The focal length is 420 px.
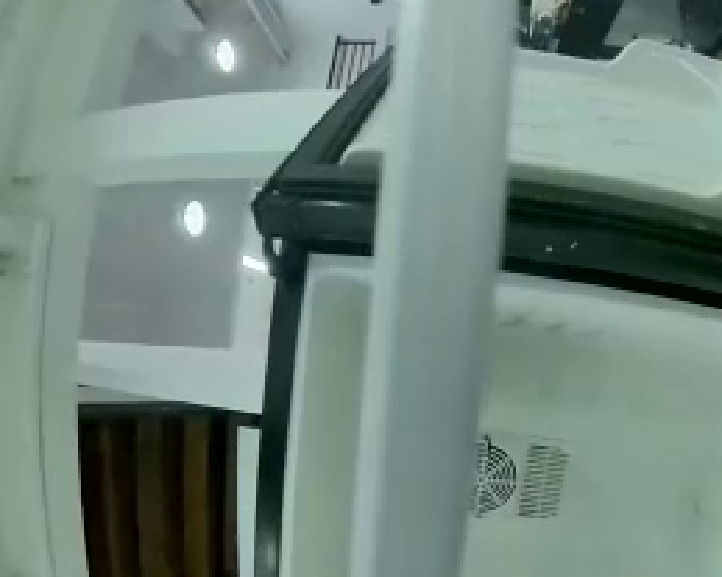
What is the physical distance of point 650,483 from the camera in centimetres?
38.2

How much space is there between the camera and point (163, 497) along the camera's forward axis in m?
1.967

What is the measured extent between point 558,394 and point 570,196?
28.4 cm

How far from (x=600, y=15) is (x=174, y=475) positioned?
9.054 feet

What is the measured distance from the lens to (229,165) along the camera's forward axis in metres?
1.446

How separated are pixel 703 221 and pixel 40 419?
198.3 cm

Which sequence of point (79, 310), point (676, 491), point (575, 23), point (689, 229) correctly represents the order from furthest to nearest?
1. point (79, 310)
2. point (575, 23)
3. point (676, 491)
4. point (689, 229)

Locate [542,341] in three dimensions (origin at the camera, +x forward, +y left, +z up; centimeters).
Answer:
(43.8, -20.0, -5.4)

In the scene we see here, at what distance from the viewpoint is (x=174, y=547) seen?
2003 millimetres

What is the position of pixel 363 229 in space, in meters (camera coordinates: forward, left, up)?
(0.242, -0.001, 0.033)

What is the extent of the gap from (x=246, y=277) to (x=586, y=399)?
9.216 feet

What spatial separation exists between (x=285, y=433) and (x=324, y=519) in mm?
78

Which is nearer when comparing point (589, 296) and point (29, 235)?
point (589, 296)

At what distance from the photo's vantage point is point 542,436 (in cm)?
42.2

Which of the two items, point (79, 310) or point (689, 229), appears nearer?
point (689, 229)

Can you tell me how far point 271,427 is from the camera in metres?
0.274

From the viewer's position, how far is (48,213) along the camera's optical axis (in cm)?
150.5

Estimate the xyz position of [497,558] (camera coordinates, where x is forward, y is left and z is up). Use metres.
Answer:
(0.408, -0.159, -0.312)

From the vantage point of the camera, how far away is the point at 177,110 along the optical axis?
1.434 m

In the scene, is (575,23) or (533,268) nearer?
(533,268)

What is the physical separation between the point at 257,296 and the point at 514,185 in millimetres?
2864

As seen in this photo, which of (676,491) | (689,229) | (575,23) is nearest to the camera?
(689,229)

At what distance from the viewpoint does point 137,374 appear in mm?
1849
